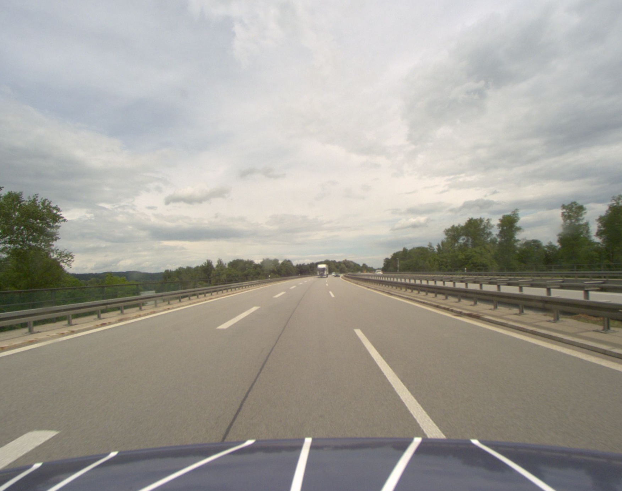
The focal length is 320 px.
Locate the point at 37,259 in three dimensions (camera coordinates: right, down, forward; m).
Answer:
(-47.29, 2.49, 55.59)

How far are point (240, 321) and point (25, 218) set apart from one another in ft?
175

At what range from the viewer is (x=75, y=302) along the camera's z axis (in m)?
11.1

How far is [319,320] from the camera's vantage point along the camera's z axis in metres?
10.9

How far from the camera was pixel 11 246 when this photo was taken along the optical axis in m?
47.3

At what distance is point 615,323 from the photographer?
19.0ft

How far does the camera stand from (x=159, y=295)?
47.2 ft

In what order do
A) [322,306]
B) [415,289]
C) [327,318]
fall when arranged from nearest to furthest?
[327,318], [322,306], [415,289]

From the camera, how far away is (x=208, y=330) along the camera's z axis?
9407 millimetres

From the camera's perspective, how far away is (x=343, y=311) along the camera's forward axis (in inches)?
522

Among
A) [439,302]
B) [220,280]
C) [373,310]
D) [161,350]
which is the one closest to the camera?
[161,350]

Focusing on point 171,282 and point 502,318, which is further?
point 171,282

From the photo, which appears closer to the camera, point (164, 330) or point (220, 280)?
point (164, 330)

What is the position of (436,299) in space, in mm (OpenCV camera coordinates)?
(6026, 2634, 15382)

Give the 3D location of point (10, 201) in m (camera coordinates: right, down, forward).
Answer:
(-42.51, -6.08, 46.22)

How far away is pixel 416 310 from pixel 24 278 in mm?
67091

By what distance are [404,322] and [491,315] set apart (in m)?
2.75

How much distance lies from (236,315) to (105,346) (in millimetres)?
5585

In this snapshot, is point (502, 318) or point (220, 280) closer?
point (502, 318)

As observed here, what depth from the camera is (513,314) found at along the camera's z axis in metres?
9.72

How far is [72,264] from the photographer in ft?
187

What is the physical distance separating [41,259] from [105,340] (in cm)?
6376

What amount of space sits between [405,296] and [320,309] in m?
6.96
